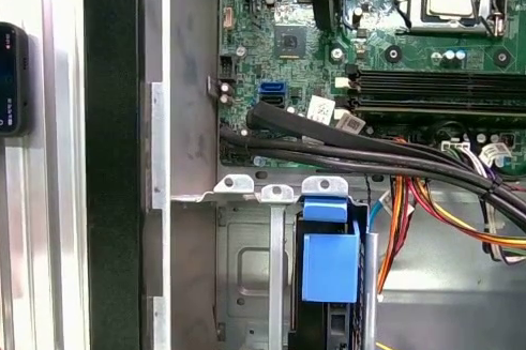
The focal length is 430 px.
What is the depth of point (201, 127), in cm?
26.3
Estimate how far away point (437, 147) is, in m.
0.276
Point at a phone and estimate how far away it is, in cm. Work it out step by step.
Pixel: (4, 45)
Endpoints: (4, 23), (4, 136)
Apparent size = 136 - 23 = 113 px
Actual size ≈ 7.9 cm
Distance from the camera = focal length * actual size / apparent size = 430 * 7.9 / 113 = 30.1 cm
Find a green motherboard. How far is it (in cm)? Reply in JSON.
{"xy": [271, 37], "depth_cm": 28.9}
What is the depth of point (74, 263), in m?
0.324
